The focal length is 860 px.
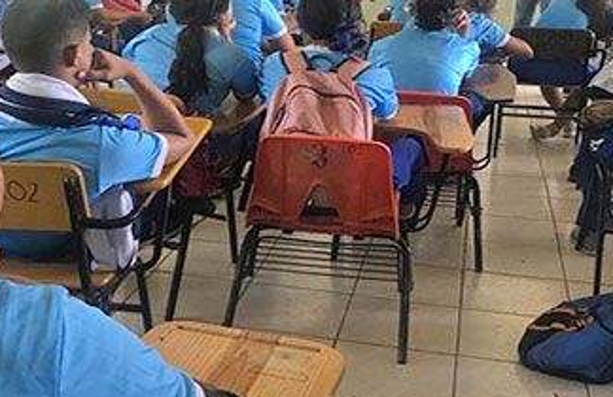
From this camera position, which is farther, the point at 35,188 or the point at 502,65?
the point at 502,65

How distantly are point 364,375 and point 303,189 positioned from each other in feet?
1.88

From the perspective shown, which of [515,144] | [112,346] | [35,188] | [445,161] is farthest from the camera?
[515,144]

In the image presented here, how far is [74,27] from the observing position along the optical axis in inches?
76.9

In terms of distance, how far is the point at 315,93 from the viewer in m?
2.53

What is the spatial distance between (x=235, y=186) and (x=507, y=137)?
108 inches

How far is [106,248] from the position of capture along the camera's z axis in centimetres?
205

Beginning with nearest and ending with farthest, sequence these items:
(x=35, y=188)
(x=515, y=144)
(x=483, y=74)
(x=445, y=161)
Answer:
(x=35, y=188)
(x=445, y=161)
(x=483, y=74)
(x=515, y=144)

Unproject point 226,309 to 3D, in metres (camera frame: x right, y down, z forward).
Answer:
(-0.27, 0.37, 2.91)

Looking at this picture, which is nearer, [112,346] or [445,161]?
[112,346]

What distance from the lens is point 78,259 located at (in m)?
1.96

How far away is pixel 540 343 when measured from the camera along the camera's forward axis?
2650 mm

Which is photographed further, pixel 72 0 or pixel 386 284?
pixel 386 284

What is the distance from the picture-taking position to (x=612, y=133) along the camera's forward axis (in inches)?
123

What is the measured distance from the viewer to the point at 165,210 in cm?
242

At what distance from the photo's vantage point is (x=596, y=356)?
101 inches

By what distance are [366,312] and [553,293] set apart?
0.70 metres

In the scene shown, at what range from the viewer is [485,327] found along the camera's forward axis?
2897mm

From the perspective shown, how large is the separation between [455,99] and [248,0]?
1.50m

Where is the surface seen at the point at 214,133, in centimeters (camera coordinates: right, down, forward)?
(-31, -22, 283)

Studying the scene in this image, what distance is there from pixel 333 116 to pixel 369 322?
776 millimetres

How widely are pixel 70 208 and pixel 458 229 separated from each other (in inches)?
89.3

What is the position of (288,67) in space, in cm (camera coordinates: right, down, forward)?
(-6, -41, 266)
